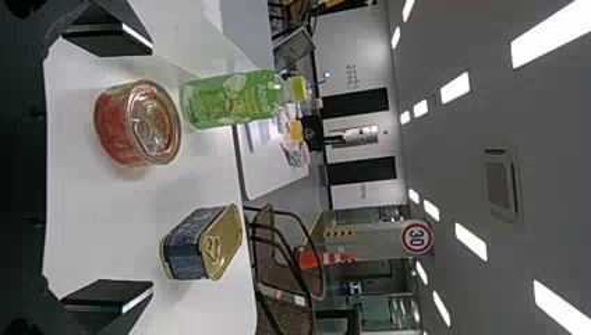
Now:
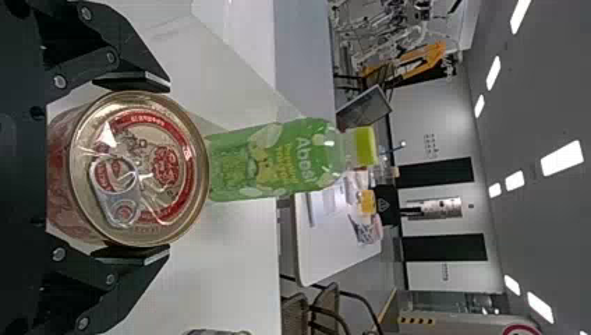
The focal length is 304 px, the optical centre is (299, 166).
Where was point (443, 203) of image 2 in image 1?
[363, 130]
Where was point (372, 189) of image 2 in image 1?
[300, 119]
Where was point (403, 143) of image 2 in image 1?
[327, 74]
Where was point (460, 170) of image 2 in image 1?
[377, 100]
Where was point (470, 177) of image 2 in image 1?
[385, 106]
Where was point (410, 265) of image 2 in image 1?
[334, 188]
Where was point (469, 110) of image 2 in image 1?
[386, 42]
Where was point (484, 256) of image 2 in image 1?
[394, 175]
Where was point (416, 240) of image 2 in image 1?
[338, 166]
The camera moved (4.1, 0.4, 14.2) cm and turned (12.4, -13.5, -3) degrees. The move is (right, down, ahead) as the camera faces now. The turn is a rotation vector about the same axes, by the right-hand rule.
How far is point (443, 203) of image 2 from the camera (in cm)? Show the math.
Match in image 1: (363, 130)
Lens distortion: small
With the camera's turn undone = (363, 130) rotated by (-12.4, 13.5, 3) degrees = (444, 202)
Parallax in x = 444 - 443 = 1 px, too small to triangulate
Estimated depth ≈ 635.9 cm
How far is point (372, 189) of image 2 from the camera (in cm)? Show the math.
Match in image 1: (300, 119)
Lens distortion: small
With the camera's turn undone = (300, 119) rotated by (-12.4, 13.5, 3) degrees = (374, 187)
Parallax in x = 374 - 372 = 2 px, too small to triangulate
Estimated depth ≈ 162.6 cm
